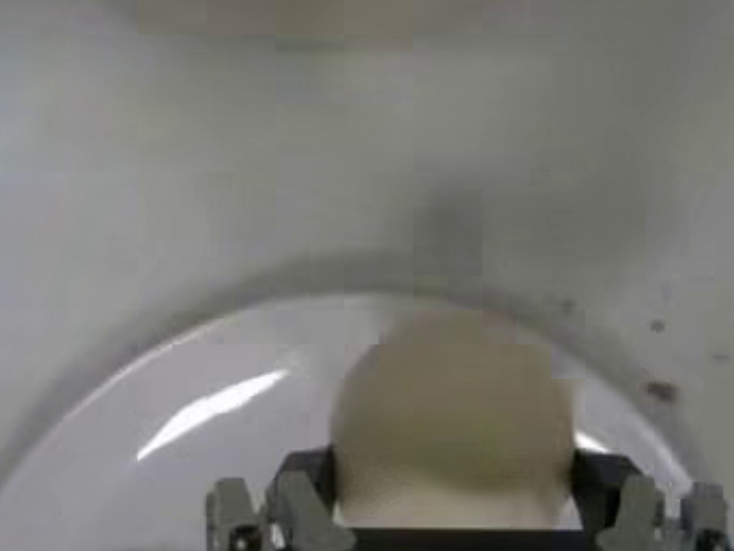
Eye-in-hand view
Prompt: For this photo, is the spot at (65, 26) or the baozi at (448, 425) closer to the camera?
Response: the baozi at (448, 425)

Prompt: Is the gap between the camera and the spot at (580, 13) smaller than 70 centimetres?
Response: yes

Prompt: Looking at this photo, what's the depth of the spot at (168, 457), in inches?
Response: ~11.7 inches

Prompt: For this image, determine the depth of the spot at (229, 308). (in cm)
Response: ~32.0 centimetres

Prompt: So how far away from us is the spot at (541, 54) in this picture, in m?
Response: ~0.349 metres

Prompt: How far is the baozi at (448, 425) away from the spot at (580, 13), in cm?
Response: ~24.4 centimetres

